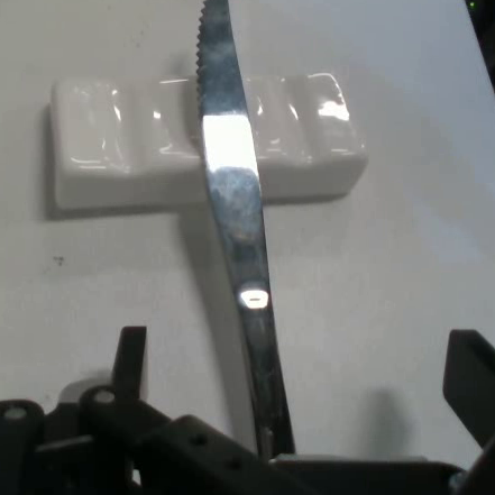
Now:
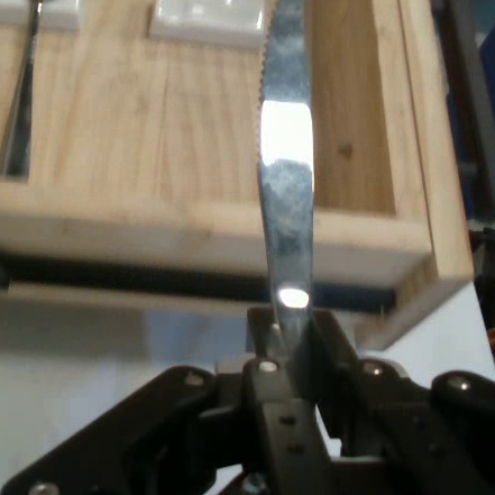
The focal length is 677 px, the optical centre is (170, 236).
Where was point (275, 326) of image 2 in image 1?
moved
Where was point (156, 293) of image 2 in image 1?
out of view
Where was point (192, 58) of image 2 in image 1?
out of view
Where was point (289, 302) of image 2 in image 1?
moved
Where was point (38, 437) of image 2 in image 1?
out of view
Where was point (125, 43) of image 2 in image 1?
out of view
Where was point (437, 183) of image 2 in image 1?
out of view
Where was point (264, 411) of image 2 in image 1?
on the gripper
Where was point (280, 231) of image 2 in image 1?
moved
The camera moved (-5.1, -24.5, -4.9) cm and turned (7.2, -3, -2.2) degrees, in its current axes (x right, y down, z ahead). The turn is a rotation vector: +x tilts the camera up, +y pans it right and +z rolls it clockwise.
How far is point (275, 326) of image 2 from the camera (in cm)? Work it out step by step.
Same point in image 1: it moved, so can't triangulate
Depth ≈ 17.0 cm
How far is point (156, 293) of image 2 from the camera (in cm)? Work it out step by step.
Same point in image 1: out of view, so can't triangulate
Depth ≈ 33.4 cm
